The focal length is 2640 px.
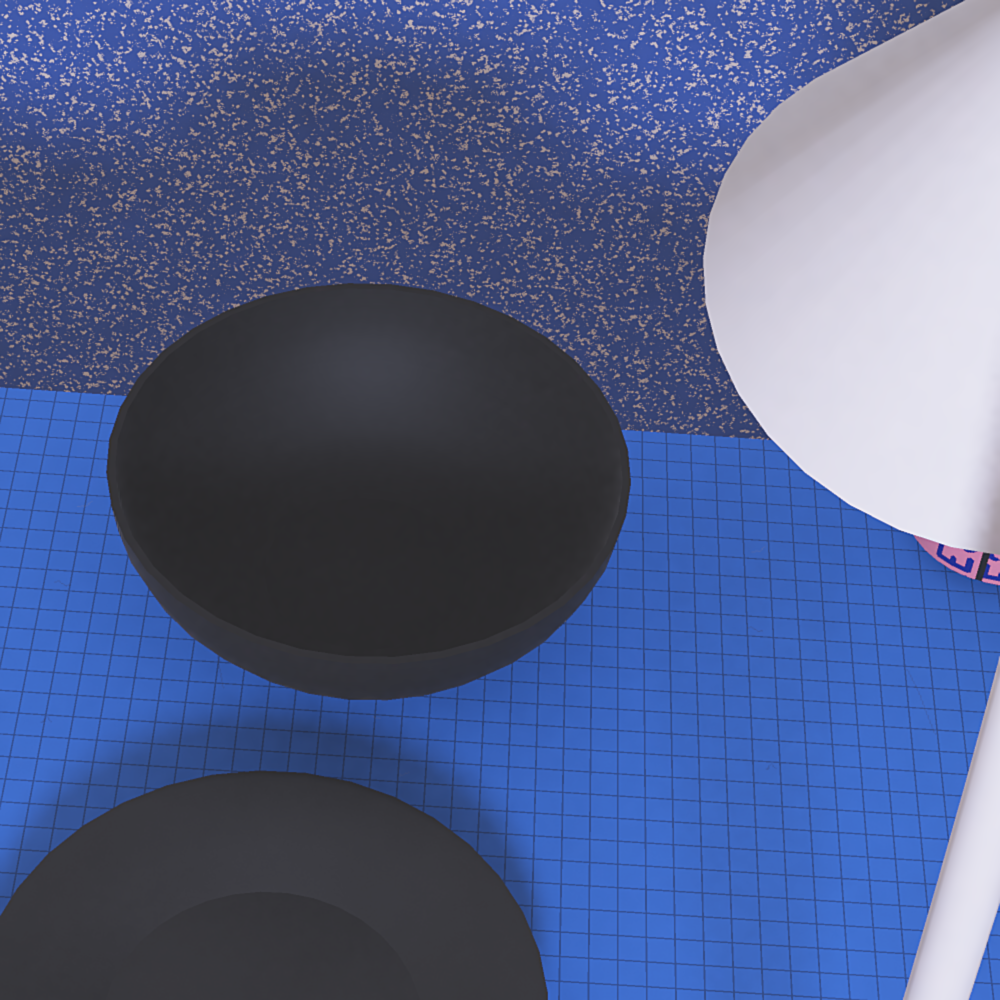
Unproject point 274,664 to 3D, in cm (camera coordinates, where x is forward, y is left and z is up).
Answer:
(87.9, 7.5, -5.5)

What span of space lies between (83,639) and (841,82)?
18.70 inches

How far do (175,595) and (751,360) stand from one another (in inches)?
14.66

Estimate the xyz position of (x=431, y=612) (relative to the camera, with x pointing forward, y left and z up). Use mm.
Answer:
(964, 25, -41)

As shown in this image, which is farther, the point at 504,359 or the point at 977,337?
the point at 504,359

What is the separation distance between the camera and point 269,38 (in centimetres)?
133.2

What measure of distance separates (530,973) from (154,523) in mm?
222

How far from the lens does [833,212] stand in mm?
531

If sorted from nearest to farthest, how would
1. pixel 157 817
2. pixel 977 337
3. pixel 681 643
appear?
pixel 977 337
pixel 157 817
pixel 681 643

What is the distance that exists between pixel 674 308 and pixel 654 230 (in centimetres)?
5.8

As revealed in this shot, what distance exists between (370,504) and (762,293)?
1.517 feet

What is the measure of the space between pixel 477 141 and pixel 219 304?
0.19 meters

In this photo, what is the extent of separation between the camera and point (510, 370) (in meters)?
0.99

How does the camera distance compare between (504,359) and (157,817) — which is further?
(504,359)

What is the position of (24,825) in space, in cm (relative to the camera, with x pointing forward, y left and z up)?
(89.4, 16.1, -11.0)

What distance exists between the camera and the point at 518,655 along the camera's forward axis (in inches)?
35.44

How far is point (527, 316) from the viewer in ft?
4.81

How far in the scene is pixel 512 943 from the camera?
2.803 feet

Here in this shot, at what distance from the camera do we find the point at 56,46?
4.397 ft

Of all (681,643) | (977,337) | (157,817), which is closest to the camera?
(977,337)

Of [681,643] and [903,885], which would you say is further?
[681,643]

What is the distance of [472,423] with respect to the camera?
1.00 meters

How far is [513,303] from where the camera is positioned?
1.46 metres
